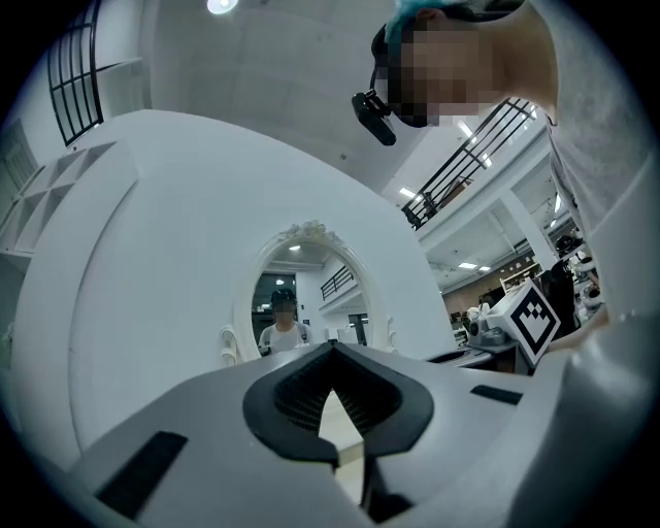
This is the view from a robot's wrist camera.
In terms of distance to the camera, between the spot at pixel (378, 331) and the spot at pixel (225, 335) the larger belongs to the spot at pixel (378, 331).
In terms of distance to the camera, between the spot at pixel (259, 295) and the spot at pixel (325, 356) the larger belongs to the spot at pixel (259, 295).
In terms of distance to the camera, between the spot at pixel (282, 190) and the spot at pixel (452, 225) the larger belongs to the spot at pixel (452, 225).
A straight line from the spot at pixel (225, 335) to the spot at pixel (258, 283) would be 0.204 m long.
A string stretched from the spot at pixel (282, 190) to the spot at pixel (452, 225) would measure 2.850 m.
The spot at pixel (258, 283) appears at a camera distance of 0.511 m.
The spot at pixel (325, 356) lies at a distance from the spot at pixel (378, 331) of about 0.555 m.
